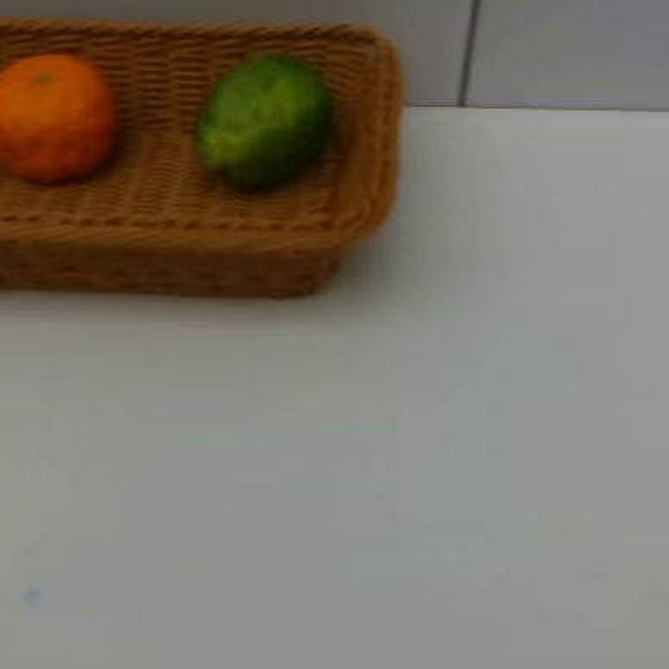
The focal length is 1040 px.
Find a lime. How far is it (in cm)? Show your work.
Position in the image: (264, 123)
Opposite edges: (230, 182), (303, 61)
Span in the image = √((303 − 230)² + (182 − 61)²) = 141 px
True span ≈ 7.8 cm
Depth = focal length × true span ÷ span in the image = 1040 × 7.8 ÷ 141 = 57.5 cm
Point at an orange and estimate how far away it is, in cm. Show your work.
Position in the image: (50, 107)
Opposite edges: (50, 56), (50, 181)
Span in the image = 181 − 56 = 125 px
True span ≈ 6.9 cm
Depth = focal length × true span ÷ span in the image = 1040 × 6.9 ÷ 125 = 57.4 cm
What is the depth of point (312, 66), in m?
0.62
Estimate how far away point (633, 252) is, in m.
0.56
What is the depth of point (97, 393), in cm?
50.5
